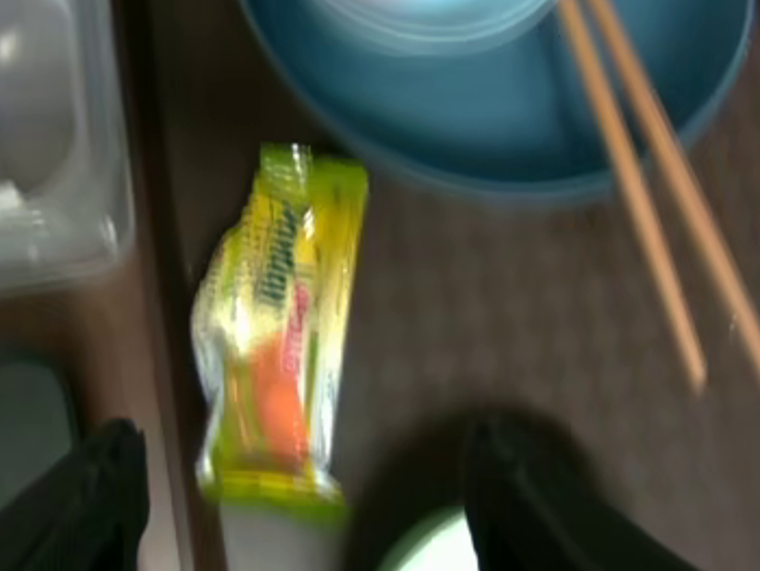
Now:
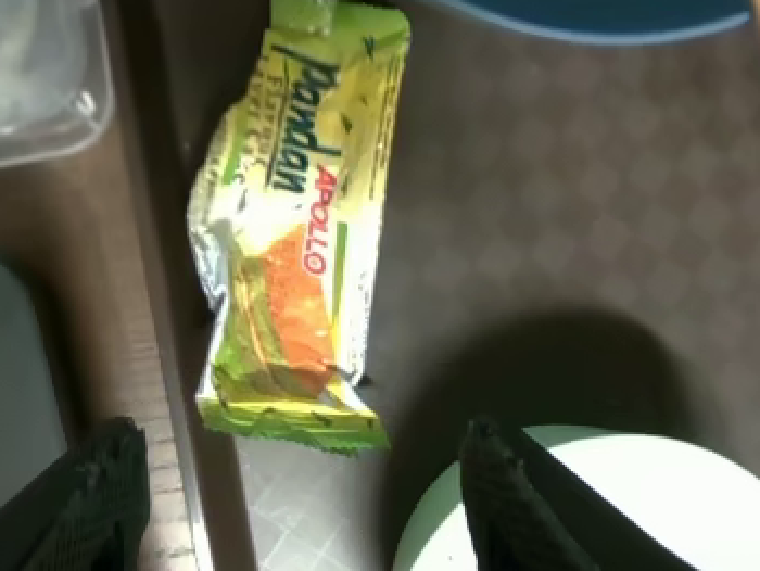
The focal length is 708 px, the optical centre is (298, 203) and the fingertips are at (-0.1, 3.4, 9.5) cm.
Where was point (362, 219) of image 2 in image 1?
[330, 329]
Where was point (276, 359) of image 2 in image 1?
[259, 444]
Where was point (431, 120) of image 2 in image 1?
[384, 252]
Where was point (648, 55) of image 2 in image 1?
[550, 204]
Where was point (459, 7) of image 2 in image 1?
[407, 163]
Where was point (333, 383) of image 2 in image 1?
[305, 465]
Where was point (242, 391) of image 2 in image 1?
[232, 469]
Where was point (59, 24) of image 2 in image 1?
[95, 172]
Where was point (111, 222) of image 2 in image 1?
[127, 333]
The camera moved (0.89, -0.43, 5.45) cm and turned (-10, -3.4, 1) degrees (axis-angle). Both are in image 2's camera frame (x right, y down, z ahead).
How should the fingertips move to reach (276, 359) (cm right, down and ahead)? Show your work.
Match in image 1: (259, 444)
Lens distortion: small
With the camera's turn undone = (259, 444) rotated by (10, 3.4, -1) degrees = (305, 313)
Shift in y = 313 − 359 = -46 px
Pixels from centre = 313 − 203 = 110 px
Depth = (focal length × move down − pixels from centre × move ahead) ÷ shift = (708 × (-0.43) − 110 × 5.45) ÷ (-46) = (-304.44 − 599.5) ÷ (-46) = -903.94 ÷ (-46) = 19.7 cm
Right of the camera = (x − centre x) × depth ÷ focal length = (276 − 298) × 19.7 ÷ 708 = -0.6 cm
Down from the camera = (y − centre y) × depth ÷ focal length = (359 − 203) × 19.7 ÷ 708 = 4.3 cm
From the fingertips = (right, down, depth) − fingertips = (-0.6, 4.3, 19.7) − (-0.1, 3.4, 9.5) = (-0.5, 0.9, 10.2) cm
Would closing now pinch that exact spot? no
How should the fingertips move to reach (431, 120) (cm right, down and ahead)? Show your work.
Match in image 1: (384, 252)
Lens distortion: small
With the camera's turn undone = (384, 252) rotated by (10, 3.4, -1) degrees = (427, 126)
Shift in y = 126 − 120 = 6 px, too small to triangulate
Estimated depth ≈ 21.8 cm
Right of the camera = (x − centre x) × depth ÷ focal length = (431 − 298) × 21.8 ÷ 708 = 4.1 cm
Down from the camera = (y − centre y) × depth ÷ focal length = (120 − 203) × 21.8 ÷ 708 = -2.6 cm
From the fingertips = (right, down, depth) − fingertips = (4.1, -2.6, 21.8) − (-0.1, 3.4, 9.5) = (4.2, -6.0, 12.3) cm
Would closing now pinch that exact spot? no
